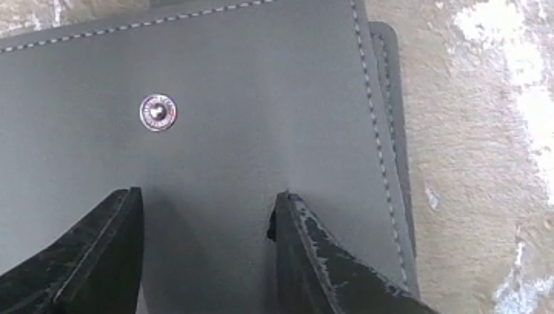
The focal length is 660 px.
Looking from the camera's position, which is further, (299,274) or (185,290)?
(185,290)

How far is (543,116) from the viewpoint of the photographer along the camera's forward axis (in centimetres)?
16.2

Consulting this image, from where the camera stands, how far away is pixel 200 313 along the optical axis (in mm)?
155

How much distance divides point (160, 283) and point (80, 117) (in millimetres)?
44

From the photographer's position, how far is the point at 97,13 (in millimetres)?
174

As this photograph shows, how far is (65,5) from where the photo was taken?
0.574 ft

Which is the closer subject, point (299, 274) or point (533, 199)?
point (299, 274)

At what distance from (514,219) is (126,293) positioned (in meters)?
0.092

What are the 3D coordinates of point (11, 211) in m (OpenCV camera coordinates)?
(-0.064, 0.013, 0.157)

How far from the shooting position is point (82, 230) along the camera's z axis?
117mm

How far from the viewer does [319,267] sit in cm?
10.0

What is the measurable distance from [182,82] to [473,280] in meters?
0.083

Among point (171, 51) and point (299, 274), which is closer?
point (299, 274)

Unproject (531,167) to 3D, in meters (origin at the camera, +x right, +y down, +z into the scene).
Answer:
(0.060, 0.002, 0.161)

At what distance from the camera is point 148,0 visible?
0.172 meters

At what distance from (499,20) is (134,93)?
9.1 cm

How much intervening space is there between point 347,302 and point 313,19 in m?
0.083

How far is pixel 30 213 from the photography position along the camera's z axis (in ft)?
0.516

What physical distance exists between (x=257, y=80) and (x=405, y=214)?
0.045 m

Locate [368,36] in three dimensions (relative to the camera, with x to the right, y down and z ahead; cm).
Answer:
(2.1, -2.8, 15.4)

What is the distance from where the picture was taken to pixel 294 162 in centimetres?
15.3
